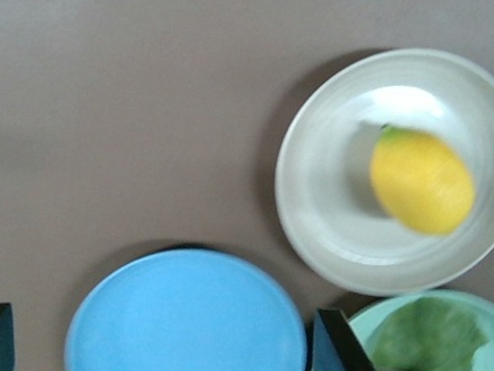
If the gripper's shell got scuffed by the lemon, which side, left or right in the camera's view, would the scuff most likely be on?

right

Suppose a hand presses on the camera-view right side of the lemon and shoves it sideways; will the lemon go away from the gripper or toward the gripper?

toward the gripper

